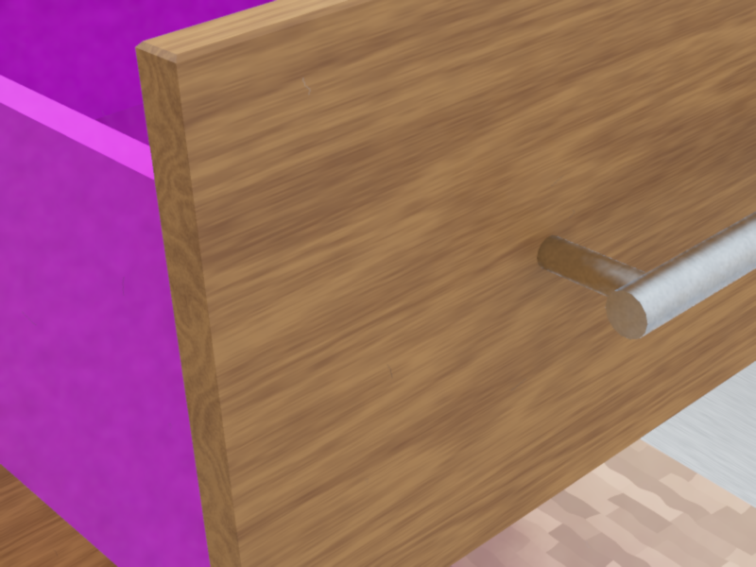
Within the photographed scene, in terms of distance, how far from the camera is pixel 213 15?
597 millimetres

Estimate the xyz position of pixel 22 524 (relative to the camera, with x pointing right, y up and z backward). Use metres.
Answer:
(-0.124, -0.084, -0.468)

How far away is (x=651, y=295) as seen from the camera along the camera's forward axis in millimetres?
273

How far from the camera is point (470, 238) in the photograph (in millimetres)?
281

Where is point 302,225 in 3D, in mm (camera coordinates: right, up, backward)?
(-14, 11, -247)

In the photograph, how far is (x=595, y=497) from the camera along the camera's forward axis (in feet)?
2.044

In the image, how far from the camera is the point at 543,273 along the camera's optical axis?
303mm

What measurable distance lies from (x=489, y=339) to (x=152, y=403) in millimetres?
75

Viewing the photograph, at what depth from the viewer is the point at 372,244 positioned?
10.30 inches

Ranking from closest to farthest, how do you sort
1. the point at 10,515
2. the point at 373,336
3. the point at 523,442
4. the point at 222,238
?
the point at 222,238 < the point at 373,336 < the point at 523,442 < the point at 10,515

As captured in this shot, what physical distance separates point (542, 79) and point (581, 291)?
0.192ft

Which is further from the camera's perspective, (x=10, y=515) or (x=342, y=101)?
(x=10, y=515)

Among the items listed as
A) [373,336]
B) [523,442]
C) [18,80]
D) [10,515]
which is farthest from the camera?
[18,80]

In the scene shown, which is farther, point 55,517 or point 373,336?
point 55,517

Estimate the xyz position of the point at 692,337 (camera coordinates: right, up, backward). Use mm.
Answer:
(84, -14, -357)

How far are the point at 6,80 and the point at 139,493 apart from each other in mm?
95

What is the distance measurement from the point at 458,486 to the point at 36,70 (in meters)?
0.316

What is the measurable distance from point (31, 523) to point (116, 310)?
224 millimetres

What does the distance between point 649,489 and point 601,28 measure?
0.379 meters

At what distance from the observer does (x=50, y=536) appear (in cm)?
47.9

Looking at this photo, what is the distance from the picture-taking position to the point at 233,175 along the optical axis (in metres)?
0.232

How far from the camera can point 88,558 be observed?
0.495 m

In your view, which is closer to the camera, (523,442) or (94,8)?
(523,442)
